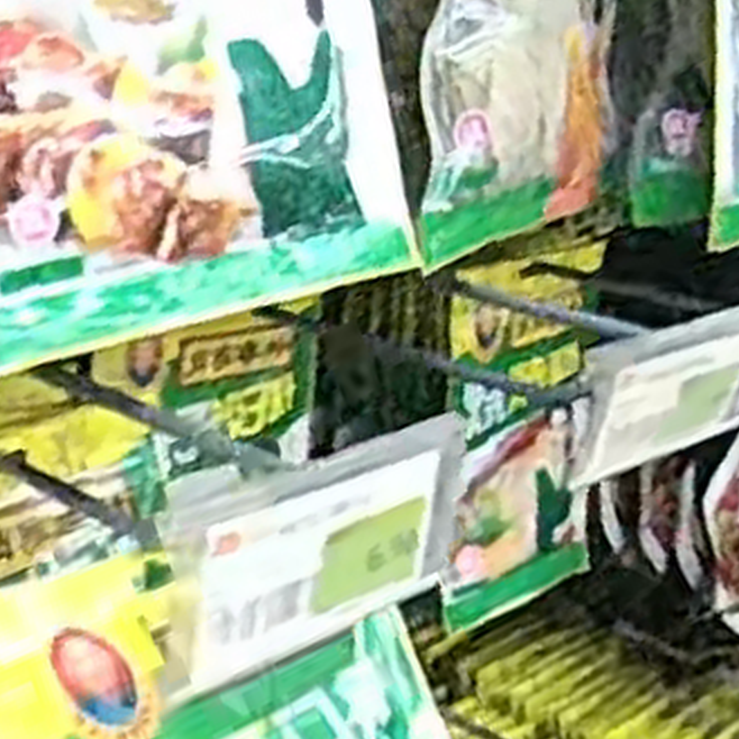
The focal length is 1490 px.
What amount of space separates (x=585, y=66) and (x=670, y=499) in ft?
1.080

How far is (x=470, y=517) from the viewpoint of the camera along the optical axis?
0.720 meters

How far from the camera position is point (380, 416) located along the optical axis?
2.315ft

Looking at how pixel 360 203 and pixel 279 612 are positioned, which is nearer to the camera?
pixel 279 612

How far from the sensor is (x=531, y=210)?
51.9 cm

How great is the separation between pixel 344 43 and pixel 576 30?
0.137m

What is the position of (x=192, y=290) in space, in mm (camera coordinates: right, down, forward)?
(-46, -21, 387)

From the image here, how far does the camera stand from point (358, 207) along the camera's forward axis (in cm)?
42.4

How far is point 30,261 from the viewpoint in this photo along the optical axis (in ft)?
1.156

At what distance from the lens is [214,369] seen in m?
0.639

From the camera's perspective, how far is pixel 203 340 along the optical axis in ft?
2.072

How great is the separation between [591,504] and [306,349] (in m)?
0.210

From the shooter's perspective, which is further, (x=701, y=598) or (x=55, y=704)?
(x=701, y=598)

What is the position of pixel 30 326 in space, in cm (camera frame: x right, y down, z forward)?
(-8.0, -1.0, 35.4)

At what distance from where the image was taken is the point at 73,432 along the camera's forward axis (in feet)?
1.590

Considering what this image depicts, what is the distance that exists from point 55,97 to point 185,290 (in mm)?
63

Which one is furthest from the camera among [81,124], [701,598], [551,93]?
[701,598]

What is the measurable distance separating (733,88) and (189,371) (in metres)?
0.250

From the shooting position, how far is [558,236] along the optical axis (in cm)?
71.9

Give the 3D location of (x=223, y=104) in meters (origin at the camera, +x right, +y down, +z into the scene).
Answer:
(-0.038, -0.069, 0.385)

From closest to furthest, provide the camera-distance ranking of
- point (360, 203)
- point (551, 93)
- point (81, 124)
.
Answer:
point (81, 124) < point (360, 203) < point (551, 93)

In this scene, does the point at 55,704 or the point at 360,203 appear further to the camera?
the point at 360,203

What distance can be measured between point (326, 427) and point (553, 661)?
0.719ft
